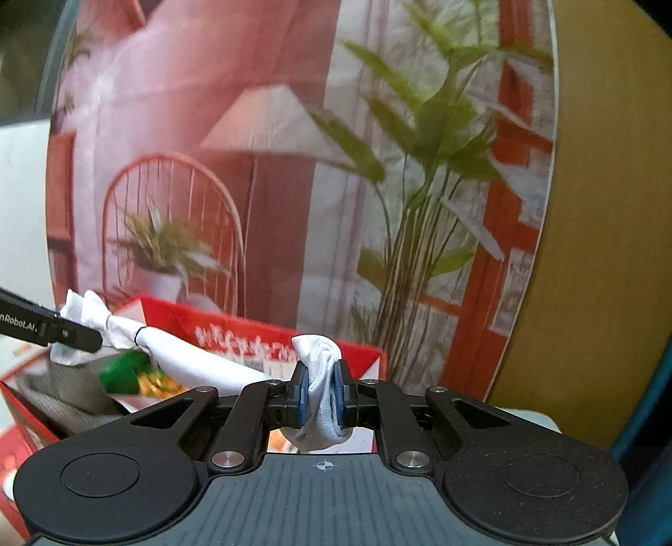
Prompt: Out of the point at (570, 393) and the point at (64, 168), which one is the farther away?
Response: the point at (64, 168)

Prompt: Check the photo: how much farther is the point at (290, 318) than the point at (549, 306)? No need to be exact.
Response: 6 inches

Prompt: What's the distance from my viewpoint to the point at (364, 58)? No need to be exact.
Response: 16 inches

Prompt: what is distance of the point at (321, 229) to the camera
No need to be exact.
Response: 20 inches

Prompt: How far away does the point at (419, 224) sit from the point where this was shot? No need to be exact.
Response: 18 inches

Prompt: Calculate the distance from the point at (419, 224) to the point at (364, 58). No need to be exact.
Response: 11 inches

